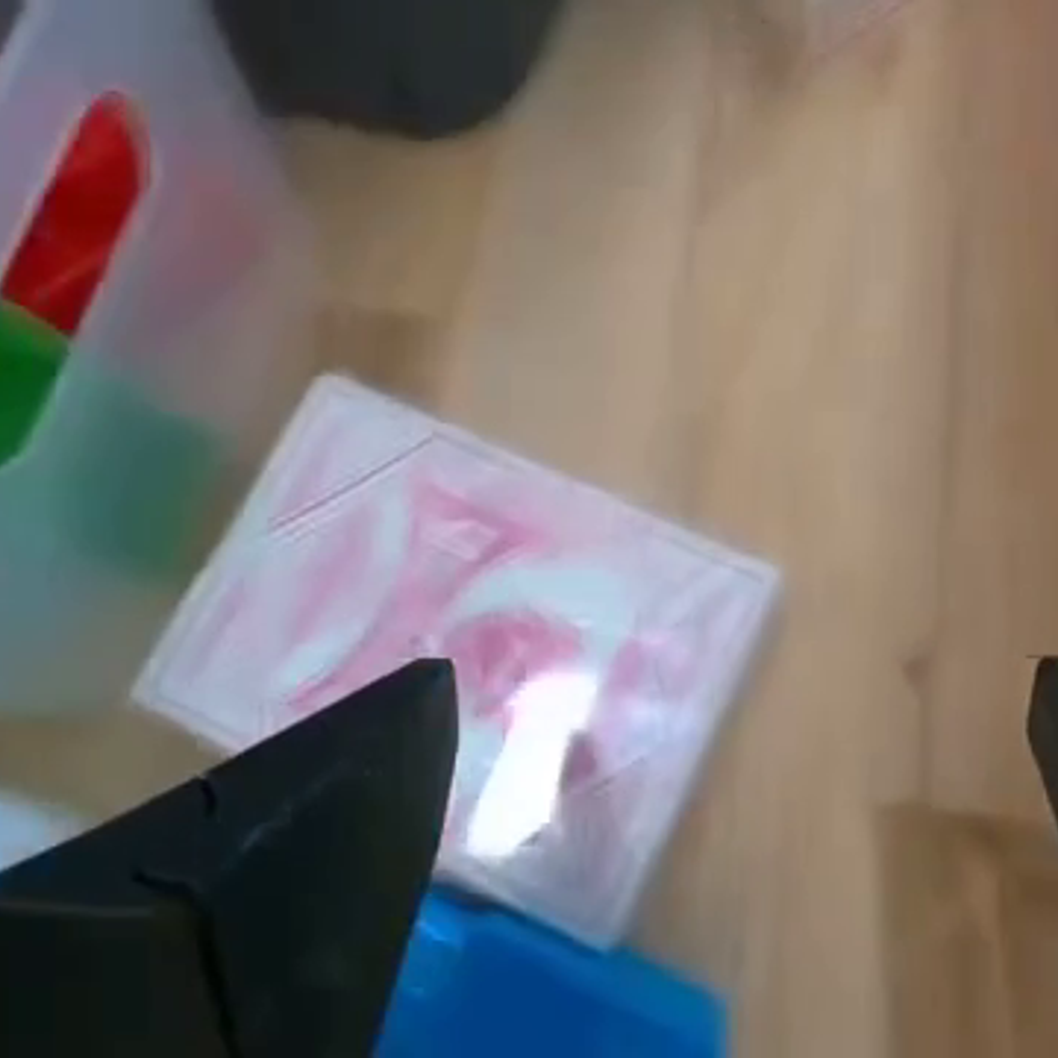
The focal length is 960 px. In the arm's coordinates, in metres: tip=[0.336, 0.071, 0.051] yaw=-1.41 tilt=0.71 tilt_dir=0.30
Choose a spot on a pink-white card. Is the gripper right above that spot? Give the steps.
Pink-white card: at (415, 548)
Spot straight below the gripper: (774, 767)
Error right in the image ≈ -0.059 m
Error up in the image ≈ 0.035 m
Image right, in the arm's axes = (cos(yaw), sin(yaw)) = (cos(-1.41), sin(-1.41)) = (0.160, -0.987)
Image up, in the arm's axes = (-sin(yaw), cos(yaw)) = (0.987, 0.160)
Move = error right * image right + error up * image up = -0.059 * (0.160, -0.987) + 0.035 * (0.987, 0.160) = (0.025, 0.064) m
Goal = tip + move = (0.336, 0.071) + (0.025, 0.064) = (0.361, 0.135) m
Length of the move = sqrt(0.025^2 + 0.064^2) = 0.069 m
Lined up (within 0.02 m)? 0.069 >= 0.02, so no
